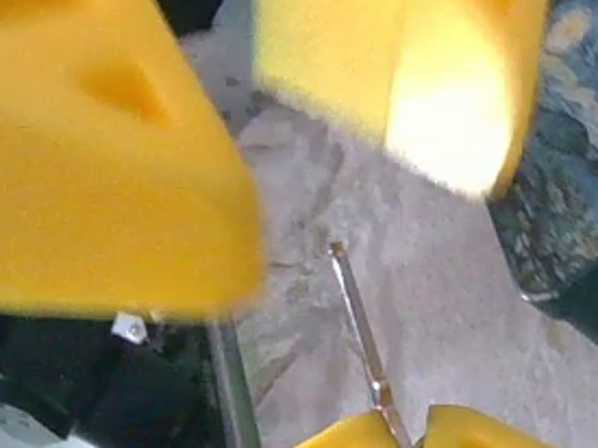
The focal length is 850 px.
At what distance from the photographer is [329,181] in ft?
1.886

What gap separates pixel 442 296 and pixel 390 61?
0.345 metres

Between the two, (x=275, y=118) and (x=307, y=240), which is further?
(x=275, y=118)

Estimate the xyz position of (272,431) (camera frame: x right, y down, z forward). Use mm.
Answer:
(-13, 112, 478)

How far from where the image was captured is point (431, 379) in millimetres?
403

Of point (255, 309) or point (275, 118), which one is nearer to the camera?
point (255, 309)

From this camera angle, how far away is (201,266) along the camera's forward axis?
0.071m

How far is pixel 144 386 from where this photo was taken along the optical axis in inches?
20.44

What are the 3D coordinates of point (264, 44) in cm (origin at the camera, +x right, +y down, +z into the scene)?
(-0.5, -2.7, 12.5)

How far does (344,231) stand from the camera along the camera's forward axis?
52.8 cm

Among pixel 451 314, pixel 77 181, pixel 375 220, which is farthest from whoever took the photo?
pixel 375 220

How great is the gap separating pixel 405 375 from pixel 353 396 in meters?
0.035

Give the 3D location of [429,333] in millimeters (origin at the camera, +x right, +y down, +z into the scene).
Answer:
(65, 54, 421)

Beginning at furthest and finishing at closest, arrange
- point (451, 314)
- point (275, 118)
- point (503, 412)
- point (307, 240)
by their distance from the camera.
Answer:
point (275, 118)
point (307, 240)
point (451, 314)
point (503, 412)

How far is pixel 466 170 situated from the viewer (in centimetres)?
8.5

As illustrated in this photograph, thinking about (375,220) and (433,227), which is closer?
(433,227)

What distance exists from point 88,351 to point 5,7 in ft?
1.436

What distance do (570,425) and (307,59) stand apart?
0.858 feet

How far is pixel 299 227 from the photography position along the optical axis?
1.882 ft

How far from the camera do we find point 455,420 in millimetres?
88

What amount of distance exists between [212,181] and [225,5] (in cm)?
7.8

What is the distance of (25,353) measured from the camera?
466 millimetres

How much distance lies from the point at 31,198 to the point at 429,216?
40.9cm
